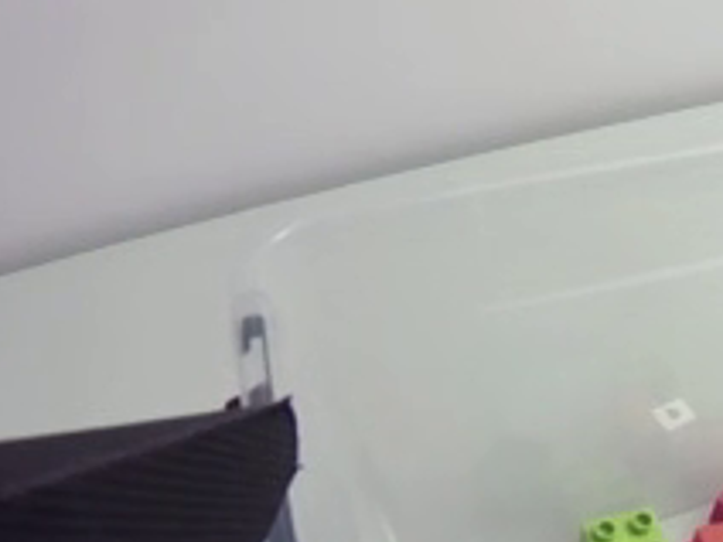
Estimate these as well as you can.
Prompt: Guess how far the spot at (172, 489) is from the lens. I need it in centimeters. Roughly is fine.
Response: 8 cm.

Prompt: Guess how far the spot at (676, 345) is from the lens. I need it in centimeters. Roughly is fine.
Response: 25 cm.

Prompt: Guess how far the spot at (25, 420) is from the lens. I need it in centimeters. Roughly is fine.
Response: 41 cm.

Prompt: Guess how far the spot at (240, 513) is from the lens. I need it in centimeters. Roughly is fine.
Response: 9 cm.

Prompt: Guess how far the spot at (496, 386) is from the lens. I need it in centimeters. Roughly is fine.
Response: 25 cm.

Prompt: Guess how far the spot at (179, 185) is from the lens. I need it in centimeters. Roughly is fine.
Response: 53 cm.

